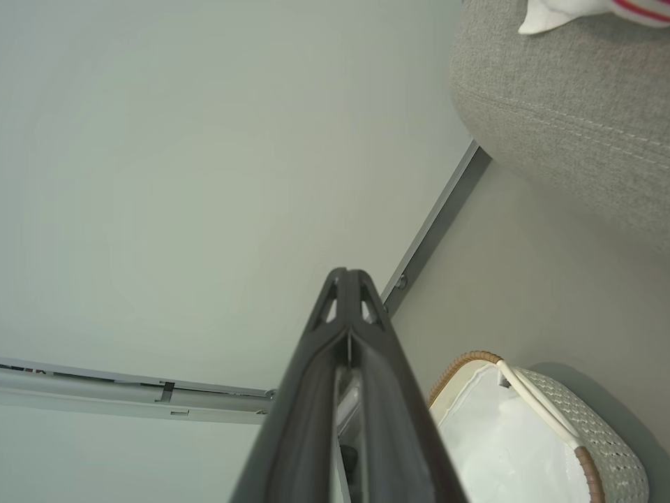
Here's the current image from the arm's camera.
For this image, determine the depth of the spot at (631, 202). About 17.9 cm.
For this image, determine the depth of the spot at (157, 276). About 67.8 cm.
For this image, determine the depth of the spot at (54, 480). About 55.8 cm.
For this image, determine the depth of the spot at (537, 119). About 22.1 cm.
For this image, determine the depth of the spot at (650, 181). About 15.9 cm.
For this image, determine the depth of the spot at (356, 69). About 55.5 cm.
